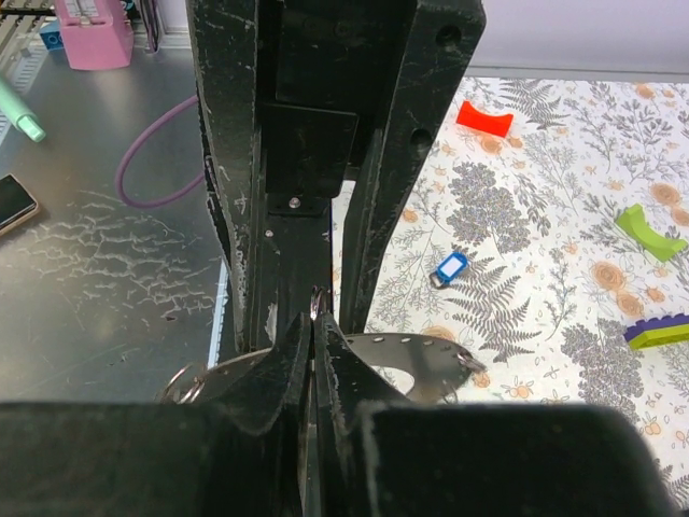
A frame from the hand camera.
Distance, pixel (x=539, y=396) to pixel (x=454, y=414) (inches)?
Estimated: 20.3 inches.
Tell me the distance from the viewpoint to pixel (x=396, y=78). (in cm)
The camera is 15.0 centimetres from pixel (x=396, y=78).
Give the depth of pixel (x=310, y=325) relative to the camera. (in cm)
It's 12.7 centimetres away.
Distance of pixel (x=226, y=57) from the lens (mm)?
140 millimetres from the camera.
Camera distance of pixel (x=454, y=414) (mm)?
Looks like 34 millimetres.
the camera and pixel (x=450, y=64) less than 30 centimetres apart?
yes
